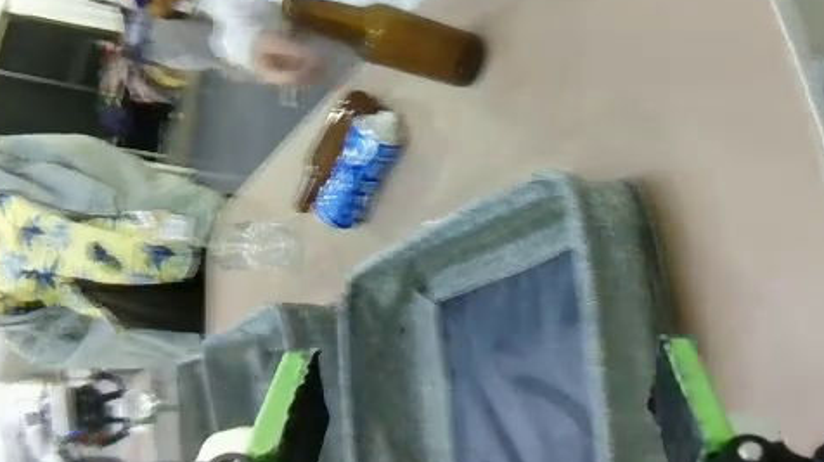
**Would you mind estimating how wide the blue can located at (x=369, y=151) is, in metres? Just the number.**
0.053

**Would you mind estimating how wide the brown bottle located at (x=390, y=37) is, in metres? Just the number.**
0.051

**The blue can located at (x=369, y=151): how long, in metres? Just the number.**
0.143

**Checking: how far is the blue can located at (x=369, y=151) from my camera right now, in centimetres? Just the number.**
64.6

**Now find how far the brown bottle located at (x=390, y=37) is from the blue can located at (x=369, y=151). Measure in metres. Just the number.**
0.163

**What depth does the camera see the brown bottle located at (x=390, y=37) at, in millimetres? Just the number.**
517

